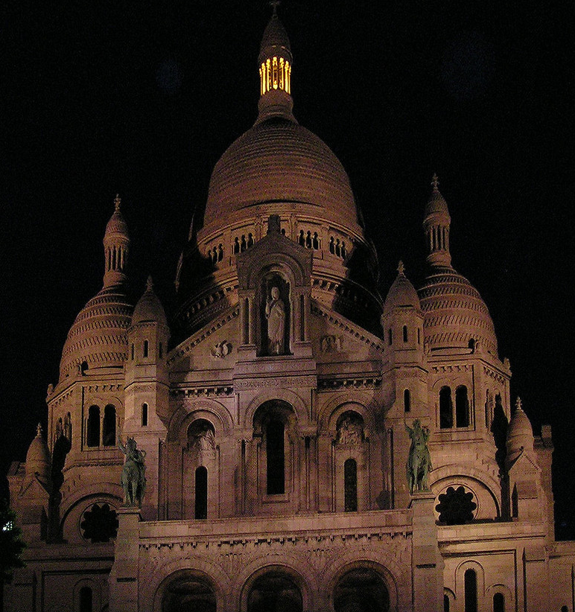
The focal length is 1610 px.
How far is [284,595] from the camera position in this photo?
6551 cm

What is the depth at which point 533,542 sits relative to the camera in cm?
6882

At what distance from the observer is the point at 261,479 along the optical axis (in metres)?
68.1

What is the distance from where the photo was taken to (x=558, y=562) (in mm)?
71245

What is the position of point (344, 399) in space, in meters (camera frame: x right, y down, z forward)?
(2.45, 4.02, 69.28)

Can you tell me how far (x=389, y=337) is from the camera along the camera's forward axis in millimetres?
69319

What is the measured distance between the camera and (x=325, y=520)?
62.9 m

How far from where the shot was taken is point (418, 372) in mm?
68246

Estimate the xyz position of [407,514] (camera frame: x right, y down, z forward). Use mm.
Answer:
(4667, 8128, 62844)

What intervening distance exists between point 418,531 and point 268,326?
12.4 metres

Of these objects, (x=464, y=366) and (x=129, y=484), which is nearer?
(x=129, y=484)

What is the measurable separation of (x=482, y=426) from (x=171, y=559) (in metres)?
20.5

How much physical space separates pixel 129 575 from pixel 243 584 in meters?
4.53

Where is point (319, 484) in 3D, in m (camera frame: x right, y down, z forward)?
(1.36, 7.51, 67.81)

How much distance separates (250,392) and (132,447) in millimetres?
6240

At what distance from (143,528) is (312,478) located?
7899 millimetres

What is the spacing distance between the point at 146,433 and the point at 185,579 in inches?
288

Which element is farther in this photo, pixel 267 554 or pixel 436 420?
pixel 436 420

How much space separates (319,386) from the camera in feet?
228

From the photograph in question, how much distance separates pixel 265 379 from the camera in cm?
6853
